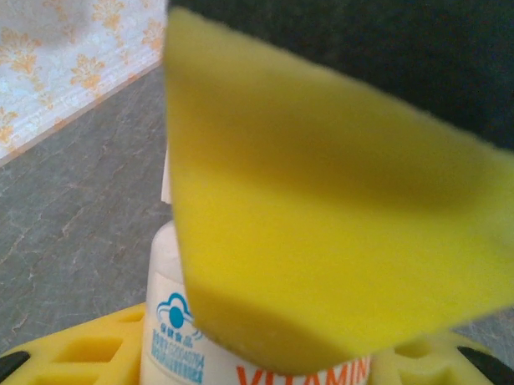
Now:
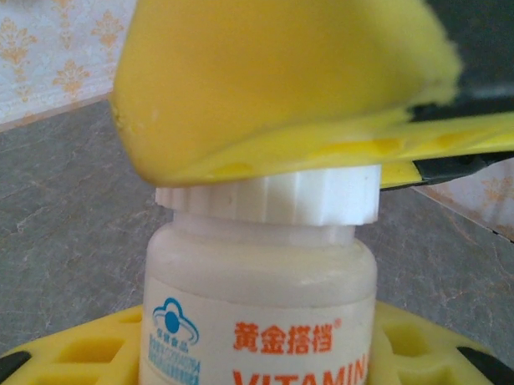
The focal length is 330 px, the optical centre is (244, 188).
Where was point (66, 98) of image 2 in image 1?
[89, 95]
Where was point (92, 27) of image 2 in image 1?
[91, 12]
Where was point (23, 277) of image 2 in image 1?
[75, 279]
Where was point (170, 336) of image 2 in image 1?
moved
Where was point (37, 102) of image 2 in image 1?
[62, 106]
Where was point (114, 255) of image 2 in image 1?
hidden
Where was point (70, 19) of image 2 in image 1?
[66, 11]
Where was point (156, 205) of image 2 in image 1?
hidden
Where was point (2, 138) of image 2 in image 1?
[38, 149]
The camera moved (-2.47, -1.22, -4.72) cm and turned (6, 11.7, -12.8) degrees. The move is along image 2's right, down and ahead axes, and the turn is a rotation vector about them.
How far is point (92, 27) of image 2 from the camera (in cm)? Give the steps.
In image 1: (91, 12)
Lens distortion: small
With the camera's turn undone = (91, 12) rotated by (-6, -11.7, 12.8) degrees = (56, 0)
Disparity in x = 56 - 92 = -36 px
Pixels from centre = 56 - 244 = -188 px
Depth = (focal length × move right - pixels from centre × move ahead) / disparity = (330 × (-2.47) - (-188) × (-4.72)) / (-36) = (-815.1 - 887.36) / (-36) = -1702.46 / (-36) = 47.3 cm
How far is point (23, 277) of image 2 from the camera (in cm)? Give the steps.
In image 1: (75, 279)
Lens distortion: small
With the camera's turn undone = (75, 279) rotated by (-6, -11.7, 12.8) degrees = (-53, 278)
Disparity in x = -53 - 23 = -76 px
Pixels from centre = -53 - 244 = -297 px
Depth = (focal length × move right - pixels from centre × move ahead) / disparity = (330 × (-2.47) - (-297) × (-4.72)) / (-76) = (-815.1 - 1401.84) / (-76) = -2216.94 / (-76) = 29.2 cm
